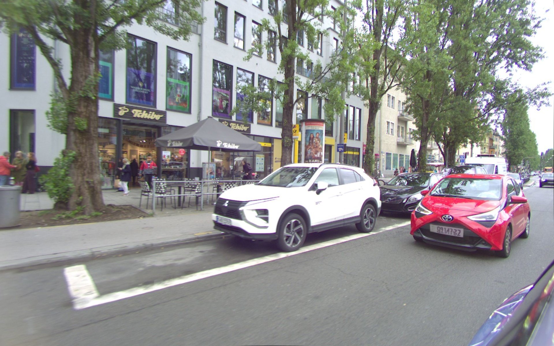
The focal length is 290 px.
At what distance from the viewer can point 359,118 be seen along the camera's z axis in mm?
32341

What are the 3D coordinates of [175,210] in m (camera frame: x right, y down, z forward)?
(-3.01, 1.21, 8.79)

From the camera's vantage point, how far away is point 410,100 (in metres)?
24.8

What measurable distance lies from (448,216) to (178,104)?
50.1ft

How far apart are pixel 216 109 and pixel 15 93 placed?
967cm

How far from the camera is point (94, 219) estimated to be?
23.9 feet

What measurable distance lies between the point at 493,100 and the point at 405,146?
2081 cm

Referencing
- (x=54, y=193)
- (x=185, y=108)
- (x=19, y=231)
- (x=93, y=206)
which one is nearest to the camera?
(x=19, y=231)

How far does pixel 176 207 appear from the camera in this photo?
9.38 meters

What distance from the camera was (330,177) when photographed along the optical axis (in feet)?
22.2

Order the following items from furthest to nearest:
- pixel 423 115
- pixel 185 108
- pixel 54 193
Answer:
pixel 423 115 → pixel 185 108 → pixel 54 193

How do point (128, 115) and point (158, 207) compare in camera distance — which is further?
point (128, 115)

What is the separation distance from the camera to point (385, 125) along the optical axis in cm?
4142

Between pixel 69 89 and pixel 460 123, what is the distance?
29.6m

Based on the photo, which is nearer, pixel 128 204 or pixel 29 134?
pixel 128 204

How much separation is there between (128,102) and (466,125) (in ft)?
89.3

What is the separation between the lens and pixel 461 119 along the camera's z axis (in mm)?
25065

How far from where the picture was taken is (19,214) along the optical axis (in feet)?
25.0

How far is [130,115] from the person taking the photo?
14818mm

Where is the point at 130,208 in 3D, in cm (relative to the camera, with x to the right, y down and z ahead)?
(-435, 115, 873)

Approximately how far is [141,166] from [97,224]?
24.3ft

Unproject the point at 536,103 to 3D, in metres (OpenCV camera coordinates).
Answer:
(20.77, -4.98, 22.56)

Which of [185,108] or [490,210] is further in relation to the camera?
[185,108]
